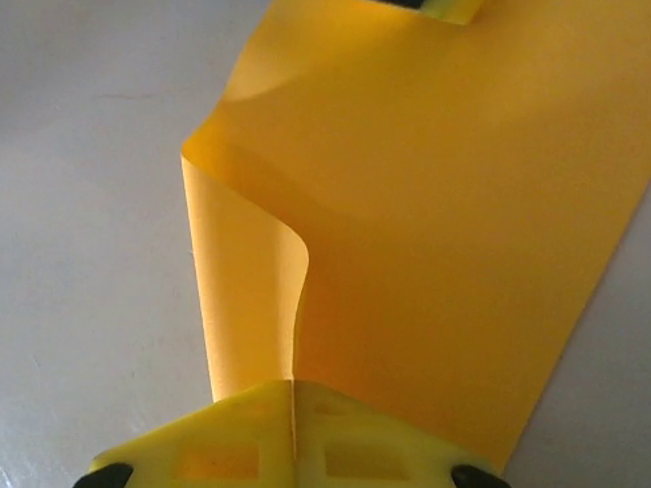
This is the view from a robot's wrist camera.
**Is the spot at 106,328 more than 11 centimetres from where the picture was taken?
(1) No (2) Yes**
2

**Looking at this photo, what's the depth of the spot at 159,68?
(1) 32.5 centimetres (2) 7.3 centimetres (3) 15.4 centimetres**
3

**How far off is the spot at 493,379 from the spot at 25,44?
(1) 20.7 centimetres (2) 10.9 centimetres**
1

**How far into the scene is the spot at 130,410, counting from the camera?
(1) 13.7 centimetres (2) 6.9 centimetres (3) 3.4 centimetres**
1

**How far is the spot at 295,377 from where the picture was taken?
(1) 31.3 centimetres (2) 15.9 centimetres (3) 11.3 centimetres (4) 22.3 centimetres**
3

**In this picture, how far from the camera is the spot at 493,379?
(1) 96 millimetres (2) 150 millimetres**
1

